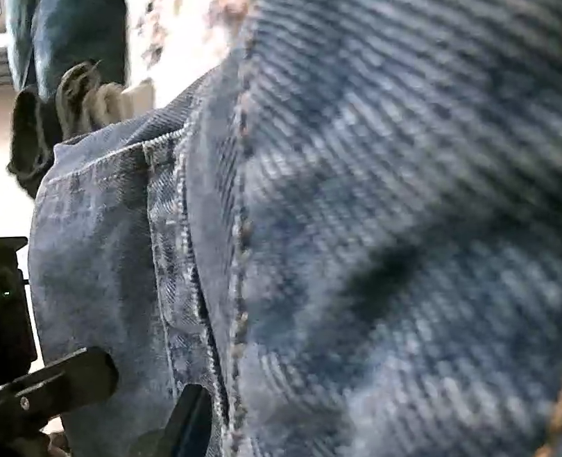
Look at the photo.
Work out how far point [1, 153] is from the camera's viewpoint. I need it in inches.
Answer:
The depth is 81.4 in.
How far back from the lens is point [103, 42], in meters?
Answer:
Depth: 0.856 m.
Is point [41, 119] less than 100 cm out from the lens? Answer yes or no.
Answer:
Yes.
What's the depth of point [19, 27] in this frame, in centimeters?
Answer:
Roughly 94.2 cm from the viewpoint.
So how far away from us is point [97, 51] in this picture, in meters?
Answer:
Looks like 0.855 m.
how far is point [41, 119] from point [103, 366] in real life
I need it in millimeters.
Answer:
Straight line: 651 mm.
